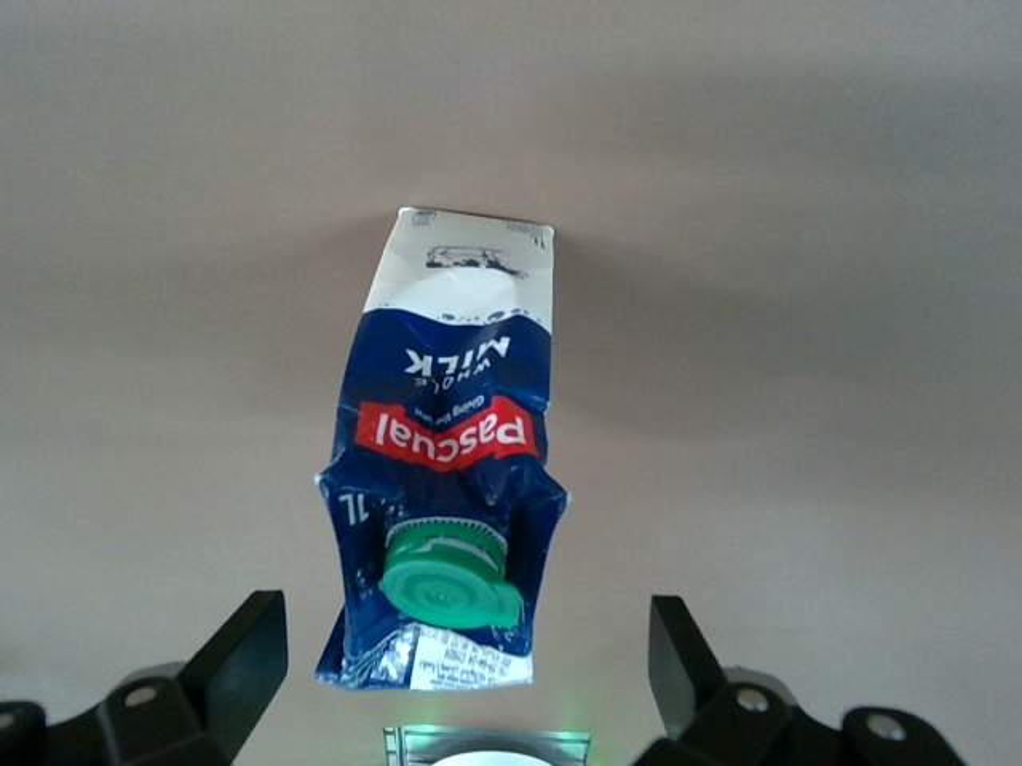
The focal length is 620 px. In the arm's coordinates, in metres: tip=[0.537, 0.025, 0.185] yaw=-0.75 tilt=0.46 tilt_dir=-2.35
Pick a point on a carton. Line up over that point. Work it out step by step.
Carton: pixel (447, 465)
Spot straight below the gripper: (474, 610)
Gap right in the picture ≈ -0.007 m
Gap up in the picture ≈ 0.032 m
Picture right, in the arm's axes = (cos(yaw), sin(yaw)) = (cos(-0.75), sin(-0.75)) = (0.732, -0.682)
Picture up, in the arm's axes = (-sin(yaw), cos(yaw)) = (0.682, 0.732)
Move = gap right × picture right + gap up × picture up = -0.007 × (0.732, -0.682) + 0.032 × (0.682, 0.732) = (0.017, 0.028) m
New position = tip + move = (0.537, 0.025) + (0.017, 0.028) = (0.554, 0.053) m
Distance to move = √(0.017² + 0.028²) = 0.033 m
Lined up already (within 0.02 m)? 0.033 ≥ 0.02, so no
